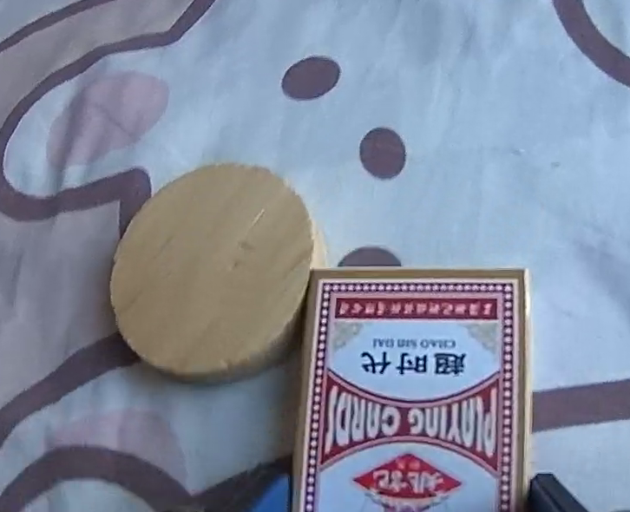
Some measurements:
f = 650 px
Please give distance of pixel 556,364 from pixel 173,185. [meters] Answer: Straight line: 0.127 m.
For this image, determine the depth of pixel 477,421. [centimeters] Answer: It's roughly 12.9 cm from the lens.
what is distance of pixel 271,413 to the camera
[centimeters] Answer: About 17.7 cm.
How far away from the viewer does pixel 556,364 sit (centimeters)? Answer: Close to 16.2 cm.
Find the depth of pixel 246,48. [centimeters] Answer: About 24.0 cm.
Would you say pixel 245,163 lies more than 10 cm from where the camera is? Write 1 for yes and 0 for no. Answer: 1
